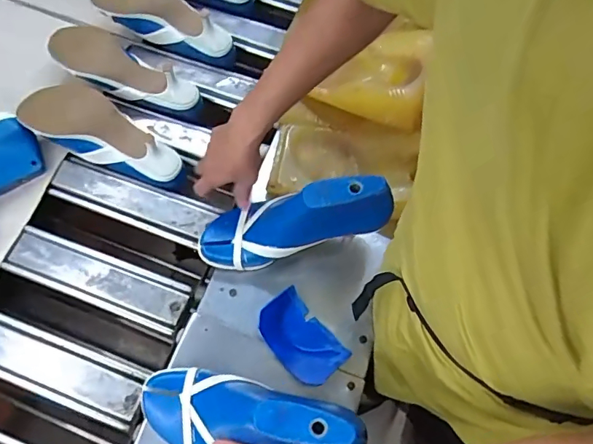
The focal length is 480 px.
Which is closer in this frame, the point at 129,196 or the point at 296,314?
the point at 296,314

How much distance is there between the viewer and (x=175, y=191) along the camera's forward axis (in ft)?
2.50

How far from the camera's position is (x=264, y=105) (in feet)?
1.79

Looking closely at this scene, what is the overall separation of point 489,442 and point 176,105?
2.180 ft

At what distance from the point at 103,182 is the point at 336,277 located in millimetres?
397

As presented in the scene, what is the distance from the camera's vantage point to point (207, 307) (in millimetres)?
649

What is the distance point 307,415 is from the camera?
467 mm

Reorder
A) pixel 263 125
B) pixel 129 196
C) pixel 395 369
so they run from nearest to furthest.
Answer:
pixel 263 125 → pixel 395 369 → pixel 129 196

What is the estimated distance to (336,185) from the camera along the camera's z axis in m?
0.57

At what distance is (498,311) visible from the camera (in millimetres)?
393

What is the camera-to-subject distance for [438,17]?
347mm

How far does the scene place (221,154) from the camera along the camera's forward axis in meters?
0.60

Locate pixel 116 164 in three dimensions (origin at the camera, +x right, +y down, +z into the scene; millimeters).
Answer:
(-280, -90, 748)

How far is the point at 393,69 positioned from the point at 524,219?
437 millimetres

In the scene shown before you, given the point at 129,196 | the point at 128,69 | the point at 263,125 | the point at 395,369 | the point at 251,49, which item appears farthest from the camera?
the point at 251,49

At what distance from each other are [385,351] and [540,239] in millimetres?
351

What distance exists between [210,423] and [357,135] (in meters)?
0.46

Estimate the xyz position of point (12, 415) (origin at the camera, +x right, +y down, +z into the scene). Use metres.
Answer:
(-0.498, 0.341, 0.842)

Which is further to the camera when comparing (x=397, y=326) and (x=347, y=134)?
(x=347, y=134)

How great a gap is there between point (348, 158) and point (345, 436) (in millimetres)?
428

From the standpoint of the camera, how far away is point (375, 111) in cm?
70.8

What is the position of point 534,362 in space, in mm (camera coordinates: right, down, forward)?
(191, 113, 385)

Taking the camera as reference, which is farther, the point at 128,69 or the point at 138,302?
the point at 128,69
